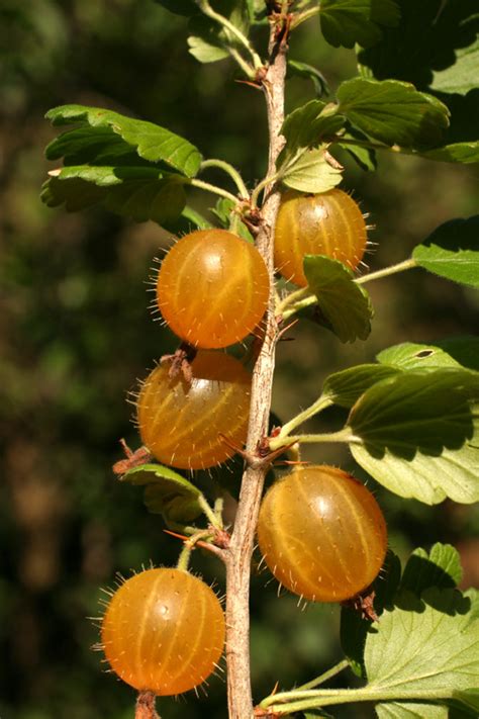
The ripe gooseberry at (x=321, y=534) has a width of 16 mm.
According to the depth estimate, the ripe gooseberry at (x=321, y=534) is 168 mm from the camera.
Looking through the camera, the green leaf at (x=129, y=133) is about 174 mm away.
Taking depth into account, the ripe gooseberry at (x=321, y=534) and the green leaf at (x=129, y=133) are 57 mm apart.
